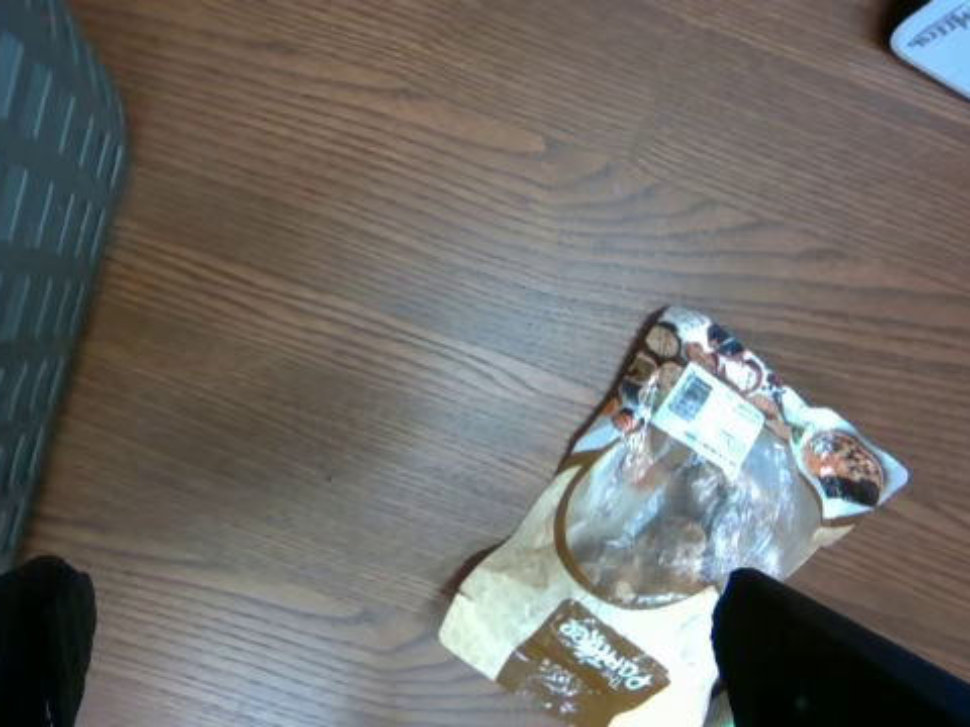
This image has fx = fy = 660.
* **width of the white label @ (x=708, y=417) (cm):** 4.9
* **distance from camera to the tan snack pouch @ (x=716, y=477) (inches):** 13.6
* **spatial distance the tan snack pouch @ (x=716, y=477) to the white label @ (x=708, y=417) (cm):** 3.2
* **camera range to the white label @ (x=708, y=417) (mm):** 348
